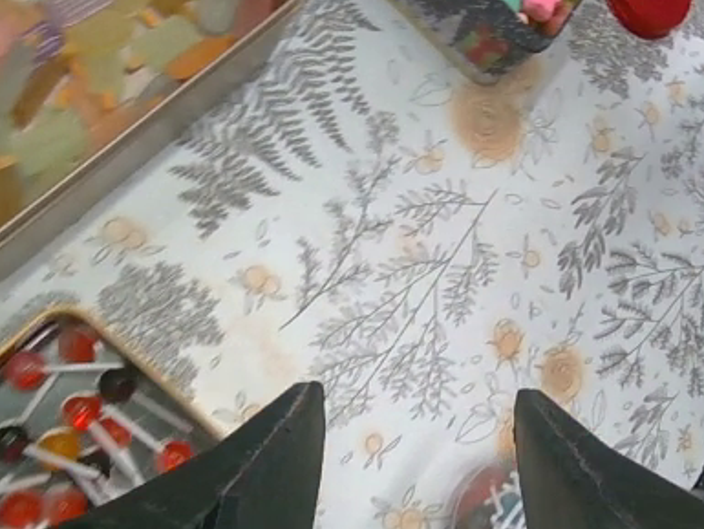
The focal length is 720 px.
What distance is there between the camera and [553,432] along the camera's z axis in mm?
110

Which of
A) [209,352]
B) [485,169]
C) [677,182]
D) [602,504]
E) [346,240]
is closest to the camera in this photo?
[602,504]

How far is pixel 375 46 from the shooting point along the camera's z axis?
368 mm

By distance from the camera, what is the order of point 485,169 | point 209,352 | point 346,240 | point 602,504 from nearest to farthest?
point 602,504 < point 209,352 < point 346,240 < point 485,169

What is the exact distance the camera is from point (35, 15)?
301mm

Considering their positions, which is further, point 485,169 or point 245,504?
point 485,169

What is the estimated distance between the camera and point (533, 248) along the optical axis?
38.3cm

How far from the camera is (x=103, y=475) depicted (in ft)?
0.939

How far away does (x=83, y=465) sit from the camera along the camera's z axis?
0.282 m

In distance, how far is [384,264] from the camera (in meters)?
0.349

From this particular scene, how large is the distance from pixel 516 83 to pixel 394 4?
0.079 m

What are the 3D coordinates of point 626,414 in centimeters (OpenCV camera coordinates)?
(15.5, 8.4, 38.7)

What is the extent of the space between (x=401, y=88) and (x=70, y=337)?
0.195 m

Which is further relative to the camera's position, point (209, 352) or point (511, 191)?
point (511, 191)

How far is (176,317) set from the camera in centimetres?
31.0

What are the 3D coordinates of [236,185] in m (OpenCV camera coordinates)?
(-0.050, -0.035, 0.329)

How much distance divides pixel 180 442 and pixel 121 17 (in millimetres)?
178

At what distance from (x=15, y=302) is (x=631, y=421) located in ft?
1.025

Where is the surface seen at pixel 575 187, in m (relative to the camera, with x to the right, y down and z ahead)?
(0.126, -0.044, 0.400)

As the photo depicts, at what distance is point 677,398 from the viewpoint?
15.86 inches

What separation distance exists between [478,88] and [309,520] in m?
0.299

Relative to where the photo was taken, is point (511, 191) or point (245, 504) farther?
point (511, 191)

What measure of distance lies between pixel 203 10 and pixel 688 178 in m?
0.299
